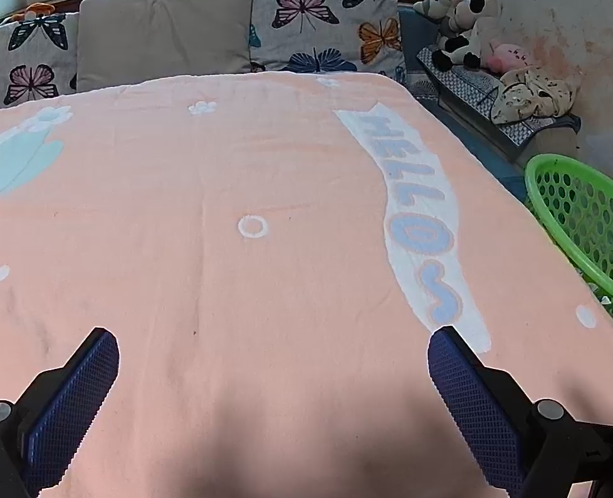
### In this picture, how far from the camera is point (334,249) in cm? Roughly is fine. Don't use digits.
thirty-one centimetres

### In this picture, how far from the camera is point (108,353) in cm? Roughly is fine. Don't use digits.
ten centimetres

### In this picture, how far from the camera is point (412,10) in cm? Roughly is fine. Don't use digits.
one hundred twenty-eight centimetres

